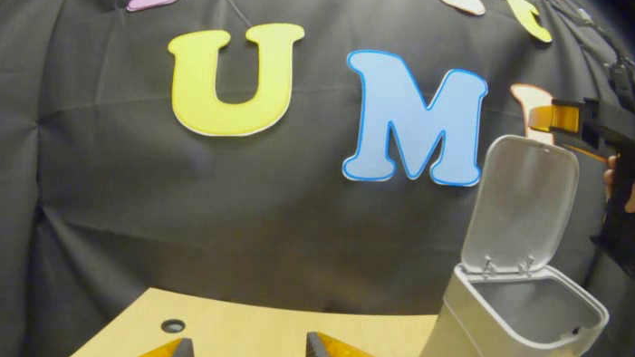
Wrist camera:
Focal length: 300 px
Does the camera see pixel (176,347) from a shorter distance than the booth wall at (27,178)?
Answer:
yes
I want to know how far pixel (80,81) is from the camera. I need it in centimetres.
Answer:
63.9 centimetres
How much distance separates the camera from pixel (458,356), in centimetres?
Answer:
26.1 centimetres
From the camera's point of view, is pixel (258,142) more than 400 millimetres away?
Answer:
yes
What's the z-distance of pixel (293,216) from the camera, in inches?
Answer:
26.6 inches
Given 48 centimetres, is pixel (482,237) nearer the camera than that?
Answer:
yes
